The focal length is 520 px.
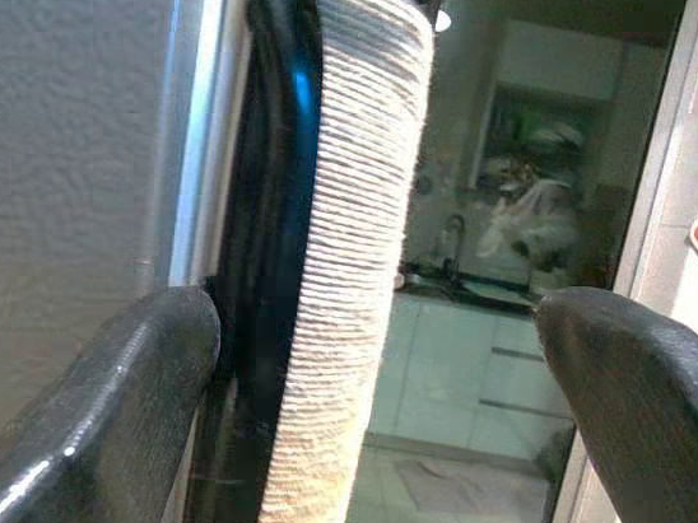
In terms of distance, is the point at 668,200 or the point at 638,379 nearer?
the point at 638,379

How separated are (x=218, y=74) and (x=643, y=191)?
106.7 centimetres

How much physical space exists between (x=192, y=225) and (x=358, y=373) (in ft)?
0.142

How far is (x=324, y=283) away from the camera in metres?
0.097

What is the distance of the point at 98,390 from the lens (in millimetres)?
62

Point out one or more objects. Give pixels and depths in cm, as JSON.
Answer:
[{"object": "beige cloth", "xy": [358, 269], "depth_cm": 9.8}]

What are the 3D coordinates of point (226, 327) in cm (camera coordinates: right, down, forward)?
(-2.3, 1.3, 9.8)

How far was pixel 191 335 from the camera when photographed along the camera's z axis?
0.092 meters

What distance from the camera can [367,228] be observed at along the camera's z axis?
9.7 centimetres

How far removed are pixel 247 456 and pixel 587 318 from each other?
6.6cm

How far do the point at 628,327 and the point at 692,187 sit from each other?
106.2 cm

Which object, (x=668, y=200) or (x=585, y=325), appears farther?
(x=668, y=200)

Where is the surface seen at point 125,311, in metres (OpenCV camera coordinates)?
(-0.038, 0.008, 0.087)

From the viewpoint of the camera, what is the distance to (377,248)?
0.326 ft

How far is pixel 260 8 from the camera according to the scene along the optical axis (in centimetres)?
9.4

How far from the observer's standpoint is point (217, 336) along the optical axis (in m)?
0.098

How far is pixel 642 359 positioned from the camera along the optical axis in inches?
2.83

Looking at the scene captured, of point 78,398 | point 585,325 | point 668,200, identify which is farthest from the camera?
point 668,200
